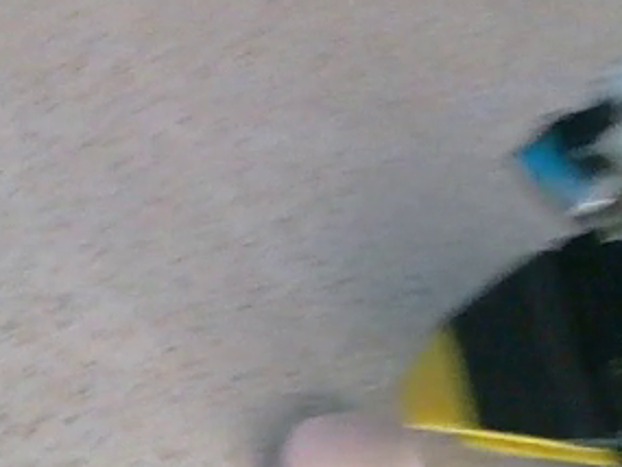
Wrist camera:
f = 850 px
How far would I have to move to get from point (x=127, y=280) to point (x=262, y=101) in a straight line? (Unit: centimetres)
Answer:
13.6 cm
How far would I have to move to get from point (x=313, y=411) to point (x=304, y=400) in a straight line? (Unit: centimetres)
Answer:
0.6 cm
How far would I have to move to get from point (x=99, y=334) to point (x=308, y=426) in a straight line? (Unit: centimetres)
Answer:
9.2 cm
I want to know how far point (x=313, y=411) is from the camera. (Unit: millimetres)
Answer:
360 mm
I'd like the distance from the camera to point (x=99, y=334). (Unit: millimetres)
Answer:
339 mm
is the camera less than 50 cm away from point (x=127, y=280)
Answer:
yes
